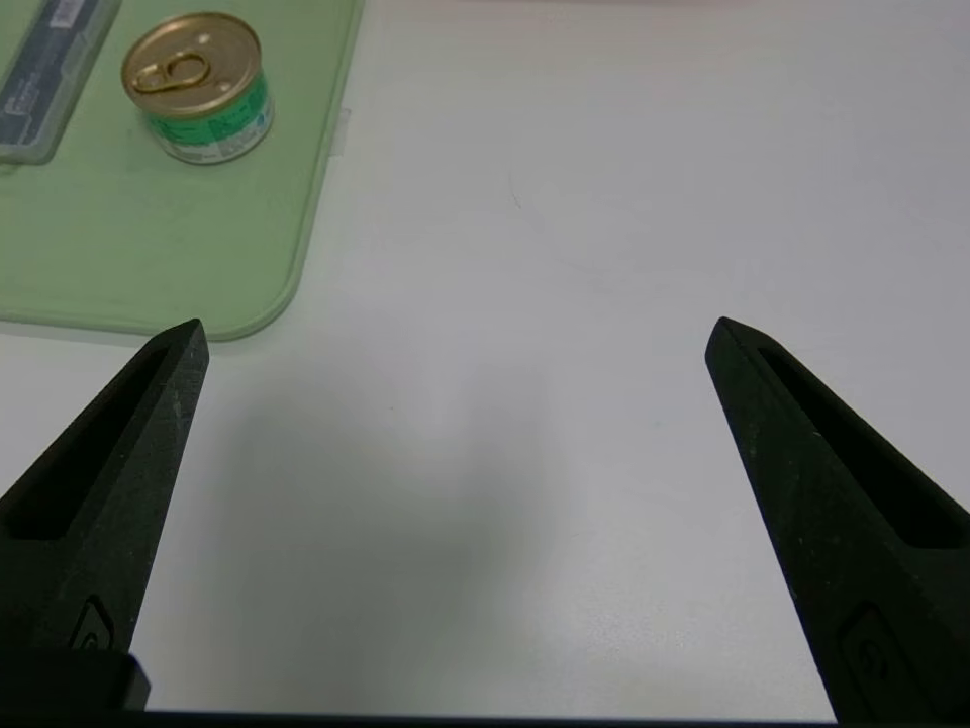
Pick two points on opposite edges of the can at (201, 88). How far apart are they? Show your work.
Actual span ≈ 5.9 cm
Edges: (136, 105), (263, 73)
Apparent span = sqrt((263 - 136)^2 + (105 - 73)^2) = 131 px
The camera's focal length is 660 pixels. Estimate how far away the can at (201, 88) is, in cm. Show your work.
Depth = focal length * actual span / apparent span = 660 * 5.9 / 131 = 29.7 cm
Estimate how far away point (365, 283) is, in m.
0.291
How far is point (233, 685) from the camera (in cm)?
22.9
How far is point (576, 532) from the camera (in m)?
0.241
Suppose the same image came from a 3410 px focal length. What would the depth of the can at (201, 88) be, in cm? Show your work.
Depth = focal length * actual span / apparent span = 3410 * 5.9 / 131 = 153.6 cm
